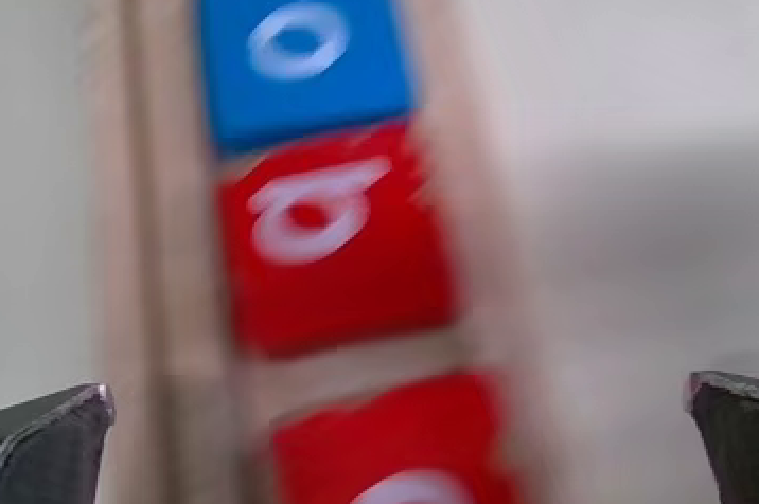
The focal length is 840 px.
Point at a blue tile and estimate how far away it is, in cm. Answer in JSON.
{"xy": [302, 49], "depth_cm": 13.0}
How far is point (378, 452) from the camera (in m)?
0.105
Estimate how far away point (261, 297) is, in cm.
11.6
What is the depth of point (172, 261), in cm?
12.4
